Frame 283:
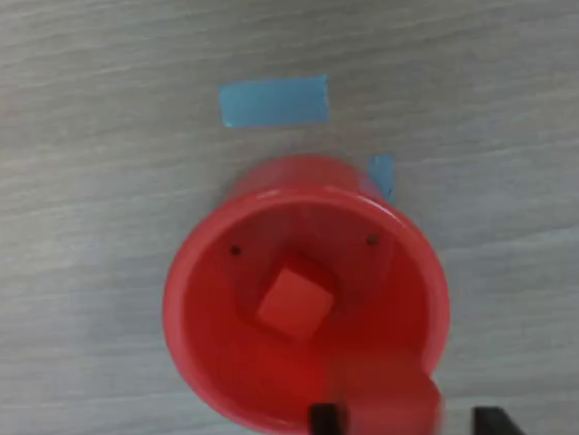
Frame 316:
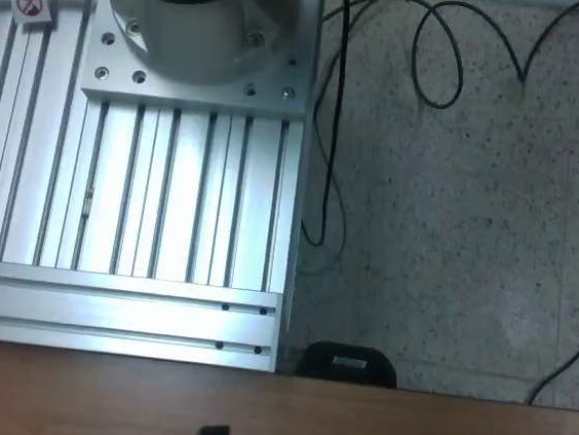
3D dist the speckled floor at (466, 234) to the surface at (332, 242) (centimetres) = 27.6
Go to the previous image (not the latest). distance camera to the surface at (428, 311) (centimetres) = 20.8
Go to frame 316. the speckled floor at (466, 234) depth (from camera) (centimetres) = 130.7
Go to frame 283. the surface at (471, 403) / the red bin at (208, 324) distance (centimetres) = 14.6
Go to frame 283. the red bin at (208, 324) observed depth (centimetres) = 23.7
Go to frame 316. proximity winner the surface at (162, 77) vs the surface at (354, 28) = surface at (162, 77)
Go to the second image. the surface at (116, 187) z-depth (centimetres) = 50.5
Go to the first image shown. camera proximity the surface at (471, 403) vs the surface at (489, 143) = surface at (489, 143)
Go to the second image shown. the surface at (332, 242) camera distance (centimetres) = 129.5
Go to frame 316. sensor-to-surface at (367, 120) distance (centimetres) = 136.1
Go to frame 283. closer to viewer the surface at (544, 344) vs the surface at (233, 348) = surface at (233, 348)
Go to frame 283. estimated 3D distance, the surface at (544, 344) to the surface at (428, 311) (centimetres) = 11.6
